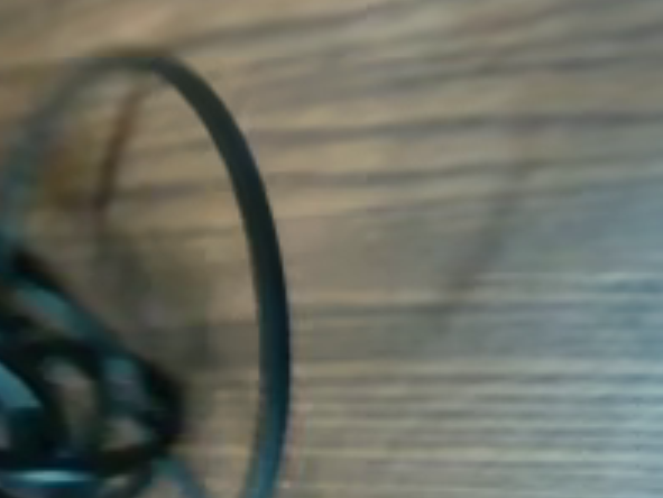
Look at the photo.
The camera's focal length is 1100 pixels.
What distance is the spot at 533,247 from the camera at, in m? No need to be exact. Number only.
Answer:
0.21
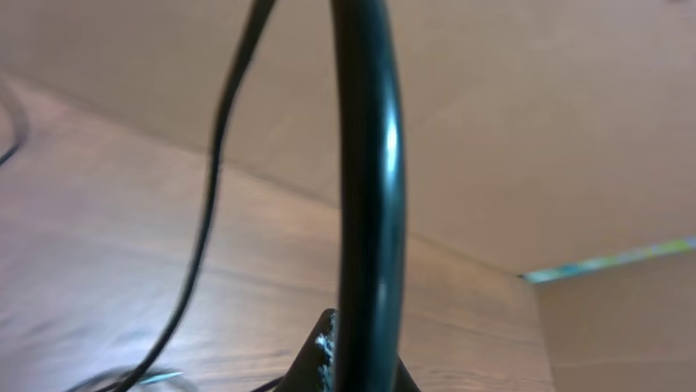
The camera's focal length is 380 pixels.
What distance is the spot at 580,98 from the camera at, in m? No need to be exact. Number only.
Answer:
0.45
